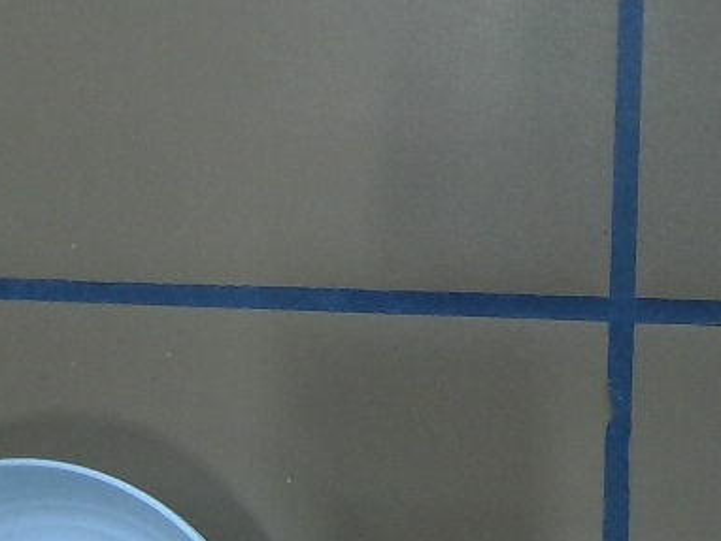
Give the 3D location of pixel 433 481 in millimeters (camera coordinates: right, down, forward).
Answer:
(30, 88, 359)

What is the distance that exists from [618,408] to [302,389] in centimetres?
13.2

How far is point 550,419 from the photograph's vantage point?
0.35m

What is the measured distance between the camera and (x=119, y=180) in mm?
407

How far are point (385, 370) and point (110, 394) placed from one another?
12.6 centimetres

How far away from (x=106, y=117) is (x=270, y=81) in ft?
0.26

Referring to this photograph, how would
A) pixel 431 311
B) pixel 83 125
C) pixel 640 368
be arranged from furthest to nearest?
1. pixel 83 125
2. pixel 431 311
3. pixel 640 368

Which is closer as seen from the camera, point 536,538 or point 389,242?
point 536,538

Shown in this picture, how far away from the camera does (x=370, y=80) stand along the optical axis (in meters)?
0.38

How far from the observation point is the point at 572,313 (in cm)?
35.2

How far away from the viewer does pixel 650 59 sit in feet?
1.16

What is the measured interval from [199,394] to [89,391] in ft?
0.17

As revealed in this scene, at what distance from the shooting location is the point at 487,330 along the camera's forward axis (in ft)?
1.18

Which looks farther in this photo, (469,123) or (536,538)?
(469,123)

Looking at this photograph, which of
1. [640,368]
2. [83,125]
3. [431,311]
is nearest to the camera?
[640,368]

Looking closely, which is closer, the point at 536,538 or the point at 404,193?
the point at 536,538

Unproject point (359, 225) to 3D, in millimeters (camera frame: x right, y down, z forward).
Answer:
(0, -19, 378)

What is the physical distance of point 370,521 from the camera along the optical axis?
1.196ft

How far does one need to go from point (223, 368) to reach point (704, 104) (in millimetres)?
232

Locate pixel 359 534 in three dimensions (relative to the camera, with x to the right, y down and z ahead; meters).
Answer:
(0.000, 0.111, 0.365)

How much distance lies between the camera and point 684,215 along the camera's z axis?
1.130 ft

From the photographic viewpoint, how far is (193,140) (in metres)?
0.40

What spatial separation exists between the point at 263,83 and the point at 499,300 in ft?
0.47
